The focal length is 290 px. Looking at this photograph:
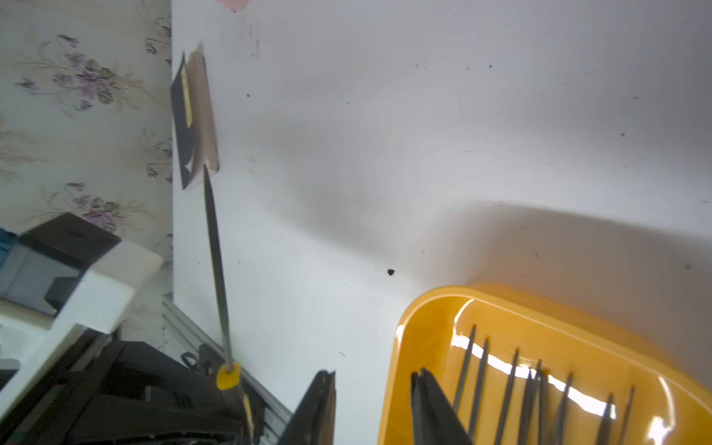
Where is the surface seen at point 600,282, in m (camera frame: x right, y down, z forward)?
(0.153, 0.035, 0.176)

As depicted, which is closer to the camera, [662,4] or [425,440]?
[425,440]

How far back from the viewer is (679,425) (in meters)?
0.153

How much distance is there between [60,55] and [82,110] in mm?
82

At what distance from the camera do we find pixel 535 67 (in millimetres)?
192

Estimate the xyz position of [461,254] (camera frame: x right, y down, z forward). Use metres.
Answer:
(0.086, 0.024, 0.232)

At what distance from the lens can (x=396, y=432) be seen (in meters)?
0.223

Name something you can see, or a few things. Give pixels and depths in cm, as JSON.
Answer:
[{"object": "storage box", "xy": [393, 412], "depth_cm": 21.2}]

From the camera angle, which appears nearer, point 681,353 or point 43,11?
point 681,353

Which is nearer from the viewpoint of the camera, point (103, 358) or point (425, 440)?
point (425, 440)

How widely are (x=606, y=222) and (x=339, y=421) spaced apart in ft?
1.039

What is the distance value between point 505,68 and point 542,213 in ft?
0.327

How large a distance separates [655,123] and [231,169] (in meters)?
0.464

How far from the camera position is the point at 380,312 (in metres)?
0.287

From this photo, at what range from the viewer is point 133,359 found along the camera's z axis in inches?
6.76

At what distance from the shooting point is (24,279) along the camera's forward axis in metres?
0.123

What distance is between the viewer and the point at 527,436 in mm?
204

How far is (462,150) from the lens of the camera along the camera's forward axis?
0.743ft
